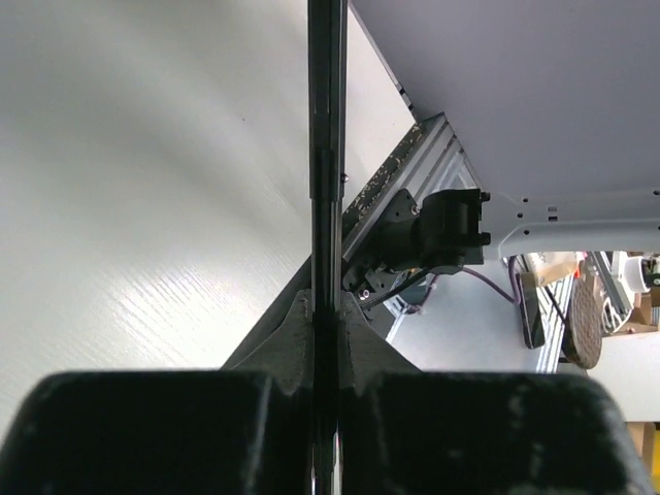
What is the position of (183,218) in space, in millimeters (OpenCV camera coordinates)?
(-136, -29, 364)

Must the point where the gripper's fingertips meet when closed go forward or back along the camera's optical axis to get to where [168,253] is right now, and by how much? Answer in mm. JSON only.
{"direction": "forward", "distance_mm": 201}

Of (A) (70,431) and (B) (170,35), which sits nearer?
(A) (70,431)

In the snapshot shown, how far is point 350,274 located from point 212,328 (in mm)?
176

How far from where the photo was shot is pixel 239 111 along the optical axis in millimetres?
422

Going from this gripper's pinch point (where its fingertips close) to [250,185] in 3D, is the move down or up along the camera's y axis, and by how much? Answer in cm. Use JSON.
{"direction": "up", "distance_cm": 8.6}

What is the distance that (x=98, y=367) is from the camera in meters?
0.301

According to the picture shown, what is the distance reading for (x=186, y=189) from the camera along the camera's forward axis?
36.9cm

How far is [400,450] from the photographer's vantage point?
0.030 meters

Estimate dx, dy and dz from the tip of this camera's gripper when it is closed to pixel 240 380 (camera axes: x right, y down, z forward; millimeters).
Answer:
(-6, -7, -115)

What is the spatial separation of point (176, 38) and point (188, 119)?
0.081m

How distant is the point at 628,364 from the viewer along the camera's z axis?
10.733 ft

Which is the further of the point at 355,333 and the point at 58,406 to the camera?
the point at 355,333

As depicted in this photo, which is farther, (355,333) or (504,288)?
(504,288)

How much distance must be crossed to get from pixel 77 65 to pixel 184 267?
0.184 metres

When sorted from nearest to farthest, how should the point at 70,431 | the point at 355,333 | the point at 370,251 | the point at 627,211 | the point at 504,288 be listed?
1. the point at 70,431
2. the point at 355,333
3. the point at 627,211
4. the point at 370,251
5. the point at 504,288

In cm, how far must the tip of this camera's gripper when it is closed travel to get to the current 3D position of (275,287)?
27.8

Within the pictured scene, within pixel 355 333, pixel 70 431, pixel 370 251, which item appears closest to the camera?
pixel 70 431

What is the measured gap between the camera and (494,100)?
0.648 m

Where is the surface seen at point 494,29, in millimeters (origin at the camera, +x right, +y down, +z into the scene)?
(233, -320, 578)

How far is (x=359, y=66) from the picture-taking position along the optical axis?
22.48 inches

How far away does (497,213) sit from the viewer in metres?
0.413

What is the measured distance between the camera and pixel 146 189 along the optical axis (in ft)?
1.133

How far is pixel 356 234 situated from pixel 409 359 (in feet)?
0.607

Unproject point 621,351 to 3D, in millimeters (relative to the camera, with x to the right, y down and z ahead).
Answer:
(2397, 837, 3321)

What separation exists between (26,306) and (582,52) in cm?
68.9

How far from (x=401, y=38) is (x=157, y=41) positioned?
1.364 feet
